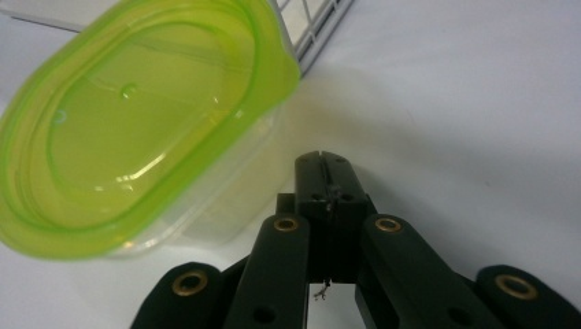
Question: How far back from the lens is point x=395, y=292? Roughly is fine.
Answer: 0.05 m.

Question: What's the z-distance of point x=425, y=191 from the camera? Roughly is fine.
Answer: 0.11 m.

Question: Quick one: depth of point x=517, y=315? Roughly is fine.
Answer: 0.05 m.

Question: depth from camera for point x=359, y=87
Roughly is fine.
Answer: 0.14 m.

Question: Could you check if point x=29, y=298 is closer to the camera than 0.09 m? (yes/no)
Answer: No.

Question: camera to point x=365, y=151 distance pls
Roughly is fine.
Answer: 0.13 m.

